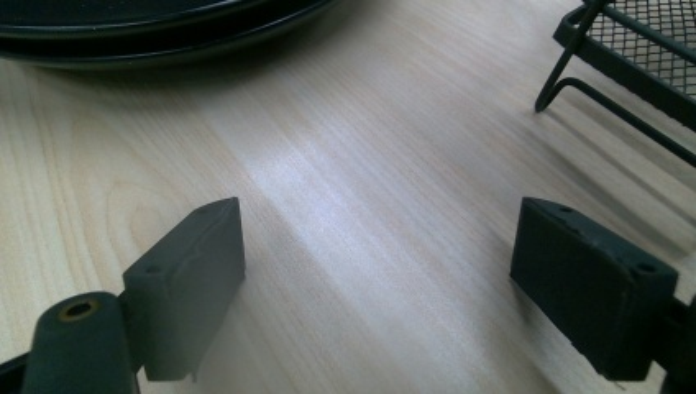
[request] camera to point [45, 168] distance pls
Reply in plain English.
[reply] 12.0 cm, roughly.
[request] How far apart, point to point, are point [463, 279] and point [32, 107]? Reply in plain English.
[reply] Roughly 16.5 cm.
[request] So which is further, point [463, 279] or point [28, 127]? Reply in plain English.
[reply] Looks like point [28, 127].
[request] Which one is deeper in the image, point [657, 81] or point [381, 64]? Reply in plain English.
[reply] Point [381, 64], it's more distant.
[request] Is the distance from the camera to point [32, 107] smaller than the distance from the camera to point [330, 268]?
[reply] no
